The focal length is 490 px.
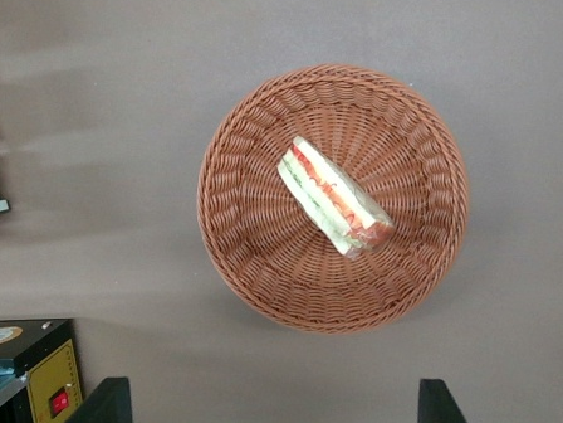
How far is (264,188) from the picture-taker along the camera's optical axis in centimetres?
57.4

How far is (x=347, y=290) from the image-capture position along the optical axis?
0.577m

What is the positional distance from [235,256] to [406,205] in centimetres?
20.6

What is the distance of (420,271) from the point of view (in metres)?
0.539

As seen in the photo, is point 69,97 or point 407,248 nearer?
point 407,248

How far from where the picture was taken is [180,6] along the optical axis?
565mm

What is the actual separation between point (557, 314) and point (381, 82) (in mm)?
356

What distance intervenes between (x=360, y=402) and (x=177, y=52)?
0.484 meters

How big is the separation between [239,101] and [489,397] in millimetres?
481

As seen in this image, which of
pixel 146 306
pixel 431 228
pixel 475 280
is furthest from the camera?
pixel 146 306

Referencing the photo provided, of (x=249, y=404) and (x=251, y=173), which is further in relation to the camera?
(x=249, y=404)

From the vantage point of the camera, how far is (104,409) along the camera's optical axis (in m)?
0.131

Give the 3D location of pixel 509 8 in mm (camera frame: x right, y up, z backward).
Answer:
(249, 221, -520)

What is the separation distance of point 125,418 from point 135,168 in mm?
487

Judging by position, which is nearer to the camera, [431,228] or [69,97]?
[431,228]

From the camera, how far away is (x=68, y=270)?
0.635m

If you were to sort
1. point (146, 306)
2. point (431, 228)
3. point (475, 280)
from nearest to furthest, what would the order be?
point (431, 228), point (475, 280), point (146, 306)

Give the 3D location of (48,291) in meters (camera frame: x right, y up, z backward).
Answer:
(-0.299, -0.104, -0.644)

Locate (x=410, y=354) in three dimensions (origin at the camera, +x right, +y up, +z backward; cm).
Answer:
(16.3, -18.0, -59.9)

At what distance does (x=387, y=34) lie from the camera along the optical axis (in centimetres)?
54.0

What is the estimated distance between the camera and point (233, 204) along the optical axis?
0.574m

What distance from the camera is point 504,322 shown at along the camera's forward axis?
578mm

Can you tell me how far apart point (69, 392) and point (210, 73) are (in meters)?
0.429
